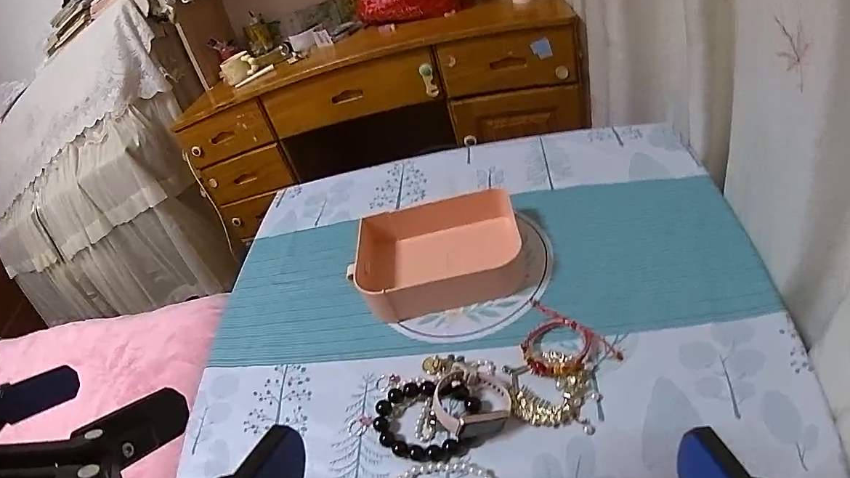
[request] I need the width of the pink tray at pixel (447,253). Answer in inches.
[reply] about 7.9 in
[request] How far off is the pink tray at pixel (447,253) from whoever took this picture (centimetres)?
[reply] about 51.8 cm
